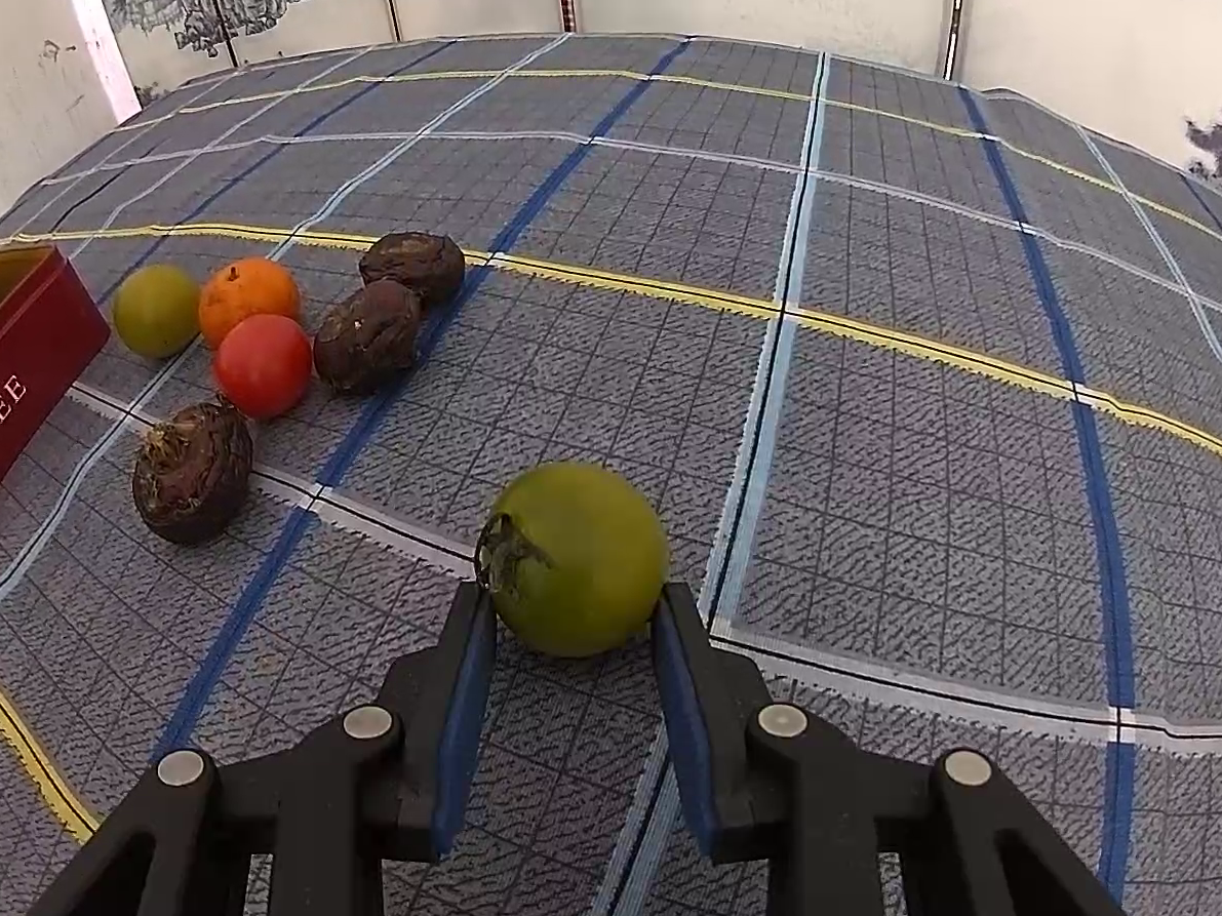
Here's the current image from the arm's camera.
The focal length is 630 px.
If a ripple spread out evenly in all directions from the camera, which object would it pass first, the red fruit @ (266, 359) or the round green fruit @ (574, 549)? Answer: The round green fruit
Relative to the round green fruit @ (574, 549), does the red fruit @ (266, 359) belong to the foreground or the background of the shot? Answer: The background
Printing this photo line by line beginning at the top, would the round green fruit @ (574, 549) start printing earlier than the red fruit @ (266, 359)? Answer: No
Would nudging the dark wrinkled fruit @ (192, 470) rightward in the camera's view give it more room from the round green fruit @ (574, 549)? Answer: No
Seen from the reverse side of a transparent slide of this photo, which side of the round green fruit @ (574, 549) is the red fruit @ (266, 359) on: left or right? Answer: Right
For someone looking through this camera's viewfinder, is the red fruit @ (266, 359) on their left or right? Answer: Left
